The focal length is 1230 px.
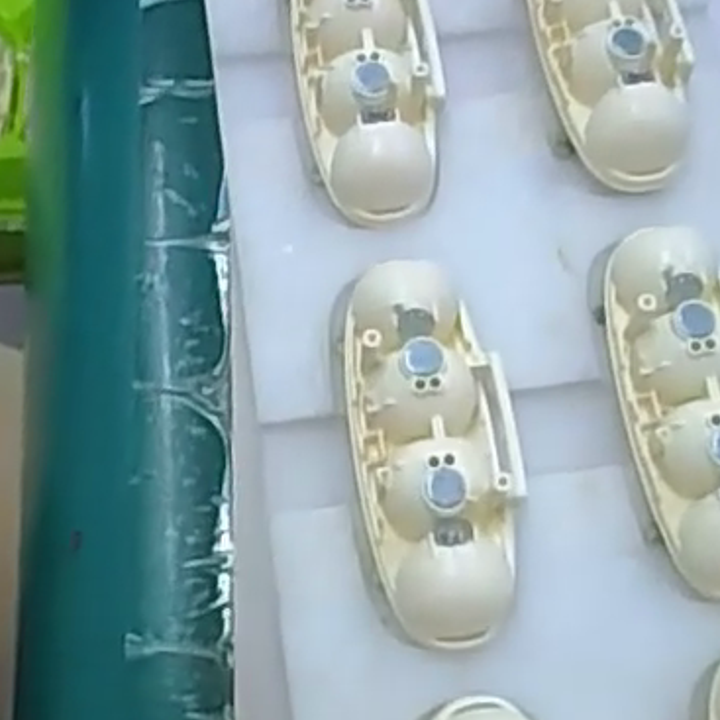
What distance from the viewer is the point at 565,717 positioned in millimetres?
195

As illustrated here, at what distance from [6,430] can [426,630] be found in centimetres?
21.0

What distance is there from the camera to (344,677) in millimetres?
194

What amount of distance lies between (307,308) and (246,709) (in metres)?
0.067

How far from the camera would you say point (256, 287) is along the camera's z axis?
0.216 m

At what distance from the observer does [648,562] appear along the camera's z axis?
0.203 m

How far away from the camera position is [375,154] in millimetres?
210

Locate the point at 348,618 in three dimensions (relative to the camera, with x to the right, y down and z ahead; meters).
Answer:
(-0.002, 0.041, 0.198)

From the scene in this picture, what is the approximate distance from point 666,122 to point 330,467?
0.272 feet

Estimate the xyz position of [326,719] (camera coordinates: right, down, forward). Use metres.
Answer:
(-0.005, 0.055, 0.192)

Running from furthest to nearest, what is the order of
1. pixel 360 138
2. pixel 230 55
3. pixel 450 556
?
pixel 230 55
pixel 360 138
pixel 450 556

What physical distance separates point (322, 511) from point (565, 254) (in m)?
0.063

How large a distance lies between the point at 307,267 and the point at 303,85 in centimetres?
3.5

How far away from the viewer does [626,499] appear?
0.673 ft

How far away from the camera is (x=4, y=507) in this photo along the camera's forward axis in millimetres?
354

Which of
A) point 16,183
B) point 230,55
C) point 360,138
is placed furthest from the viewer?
point 16,183

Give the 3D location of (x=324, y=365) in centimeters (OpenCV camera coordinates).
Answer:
(-0.6, 0.1, 21.1)

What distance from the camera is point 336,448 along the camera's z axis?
0.679 ft

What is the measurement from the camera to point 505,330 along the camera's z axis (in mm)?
211

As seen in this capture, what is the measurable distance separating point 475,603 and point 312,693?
2.9 cm

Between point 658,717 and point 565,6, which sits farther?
point 565,6

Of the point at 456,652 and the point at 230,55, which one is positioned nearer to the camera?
the point at 456,652

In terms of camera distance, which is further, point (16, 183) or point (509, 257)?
point (16, 183)
